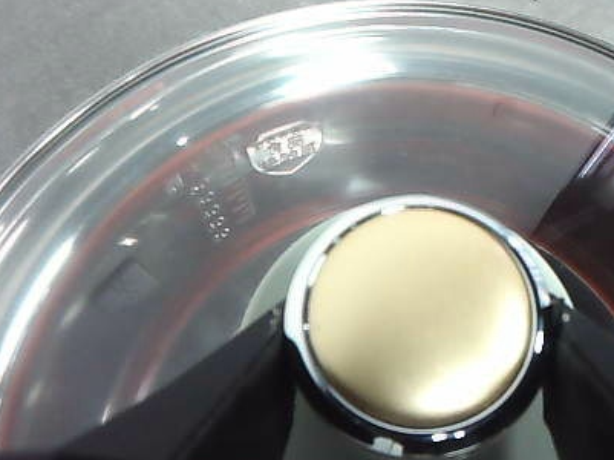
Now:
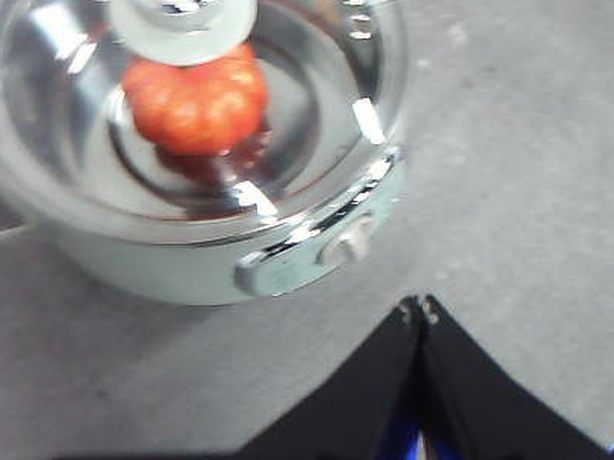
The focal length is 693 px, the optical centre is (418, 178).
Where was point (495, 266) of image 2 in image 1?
out of view
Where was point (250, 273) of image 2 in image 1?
out of view
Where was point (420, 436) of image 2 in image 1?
on the gripper
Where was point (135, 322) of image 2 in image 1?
out of view
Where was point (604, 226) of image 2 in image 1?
out of view
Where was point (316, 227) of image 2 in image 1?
out of view
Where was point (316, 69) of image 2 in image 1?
hidden
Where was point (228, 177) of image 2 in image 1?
out of view
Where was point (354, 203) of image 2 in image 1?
out of view
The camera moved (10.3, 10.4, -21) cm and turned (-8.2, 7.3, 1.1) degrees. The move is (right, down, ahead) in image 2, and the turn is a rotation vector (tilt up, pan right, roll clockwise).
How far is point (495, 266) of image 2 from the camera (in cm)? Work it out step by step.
In image 1: out of view, so can't triangulate
Estimated depth ~ 50.3 cm
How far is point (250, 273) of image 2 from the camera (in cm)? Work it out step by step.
In image 1: out of view, so can't triangulate
Estimated depth ~ 38.5 cm
